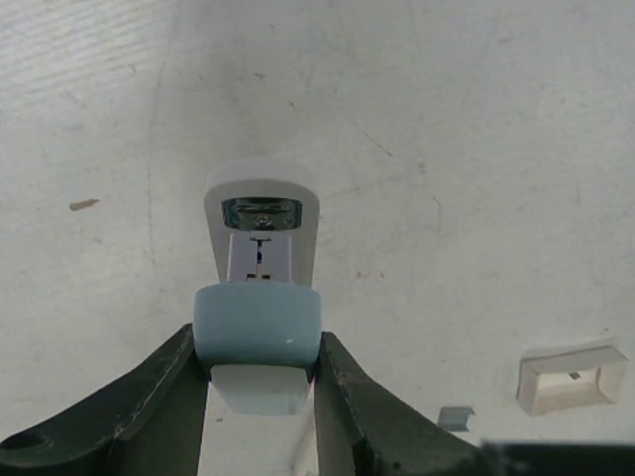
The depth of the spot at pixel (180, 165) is 0.225 m.
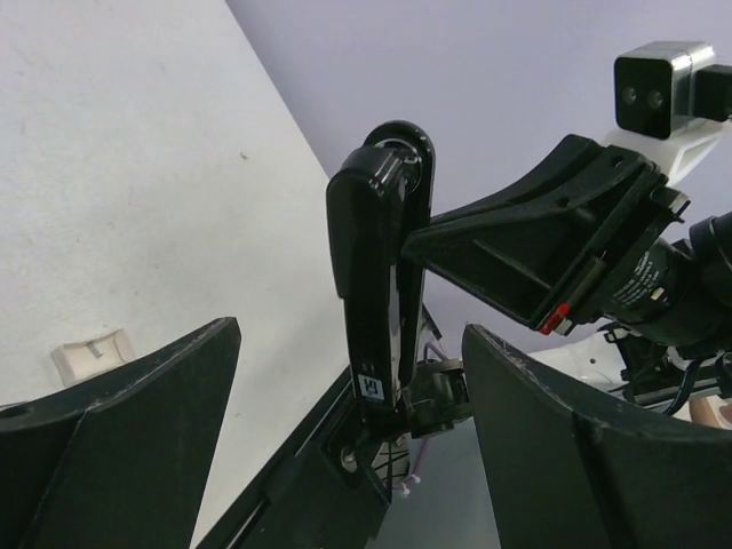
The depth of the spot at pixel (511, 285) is 0.237 m.
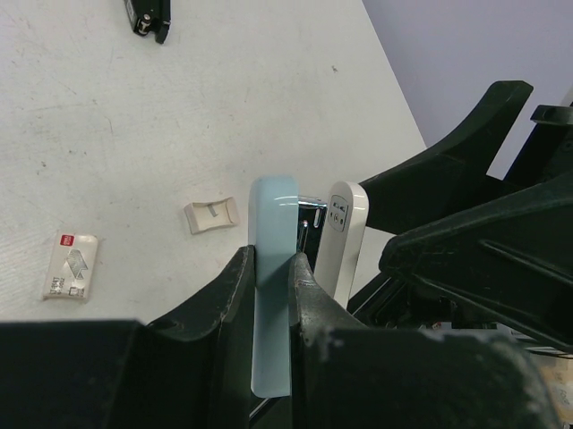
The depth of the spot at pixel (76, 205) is 0.297 m.
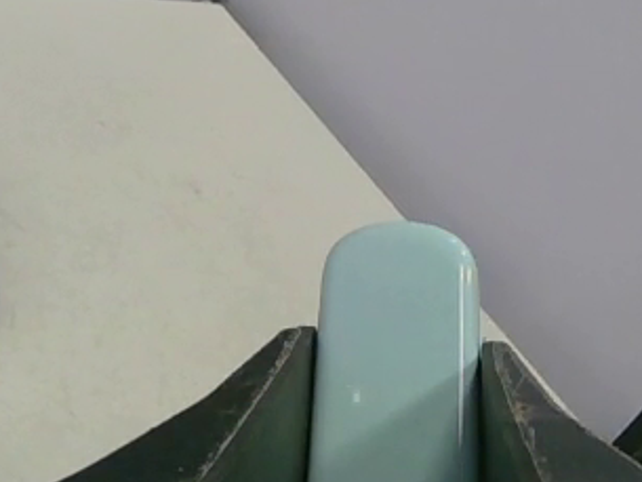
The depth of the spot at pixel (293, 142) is 0.846 m.
